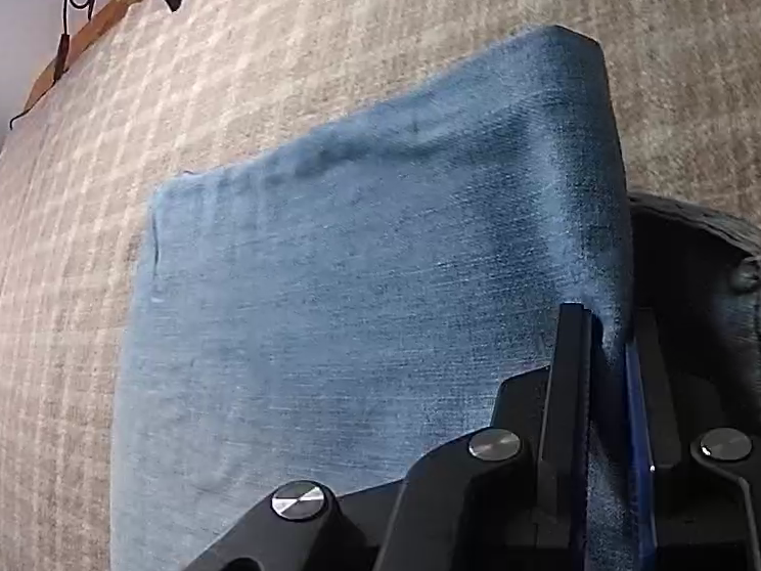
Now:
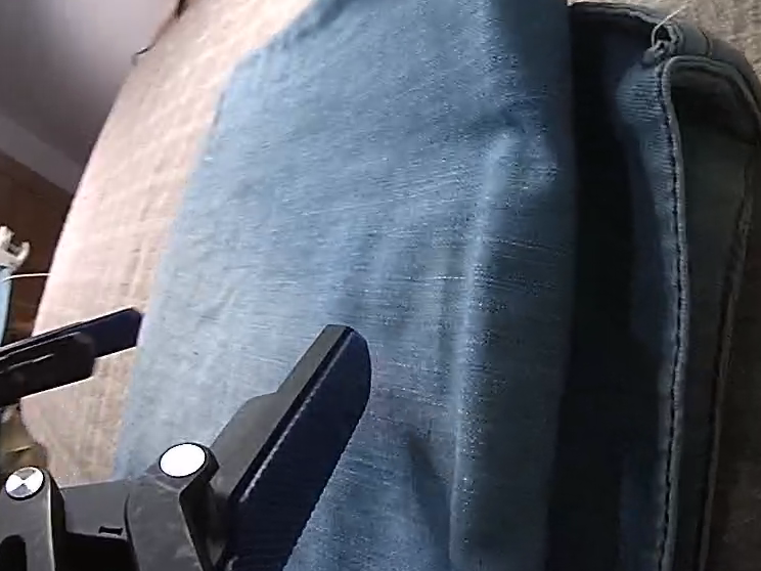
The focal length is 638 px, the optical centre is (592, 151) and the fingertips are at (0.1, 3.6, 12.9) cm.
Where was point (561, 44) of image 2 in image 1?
[629, 249]
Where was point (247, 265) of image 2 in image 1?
[251, 441]
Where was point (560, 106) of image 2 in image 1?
[639, 320]
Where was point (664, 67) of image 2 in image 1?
[759, 297]
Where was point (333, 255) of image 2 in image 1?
[391, 451]
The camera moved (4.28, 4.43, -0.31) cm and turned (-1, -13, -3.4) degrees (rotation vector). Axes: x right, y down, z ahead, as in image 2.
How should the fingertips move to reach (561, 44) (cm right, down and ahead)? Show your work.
Match in image 1: (629, 249)
Lens distortion: small
Without the rotation = (629, 249) rotated by (1, 13, 3.4) degrees = (773, 248)
Shift in x = 773 - 561 = 212 px
Pixels from centre = 773 - 592 = 181 px
Depth = (focal length * move right - pixels from centre * move ahead) / shift = (638 * 4.28 - 181 * (-0.31)) / 212 = (2730.64 - (-56.11)) / 212 = 2786.75 / 212 = 13.1 cm
Right of the camera = (x - centre x) * depth / focal length = (561 - 592) * 13.1 / 638 = -0.6 cm
Down from the camera = (y - centre y) * depth / focal length = (44 - 151) * 13.1 / 638 = -2.2 cm
From the fingertips = (right, down, depth) - fingertips = (-0.6, -2.2, 13.1) - (0.1, 3.6, 12.9) = (-0.7, -5.8, 0.2) cm
Between the fingers? no
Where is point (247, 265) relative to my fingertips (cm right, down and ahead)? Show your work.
Match in image 1: (251, 441)
Lens distortion: too large to triangulate
Depth ~ 18.2 cm
Right of the camera ~ -11.2 cm
Down from the camera ~ 3.7 cm
From the fingertips = (right, down, depth) - fingertips = (-11.2, 3.7, 18.2) - (0.1, 3.6, 12.9) = (-11.3, 0.1, 5.3) cm
Between the fingers? no
